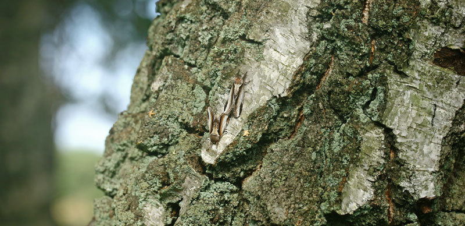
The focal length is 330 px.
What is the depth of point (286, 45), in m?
0.202
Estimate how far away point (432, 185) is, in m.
0.187
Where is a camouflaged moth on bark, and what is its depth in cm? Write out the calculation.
Location: (235, 97)
Opposite edges: (228, 115), (246, 72)
Size in pixels = sqrt((246 - 228)**2 + (115 - 72)**2) = 47 px
Real size ~ 2.8 cm
Depth = focal length * real size / size in pixels = 330 * 2.8 / 47 = 19.7 cm
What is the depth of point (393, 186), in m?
0.191
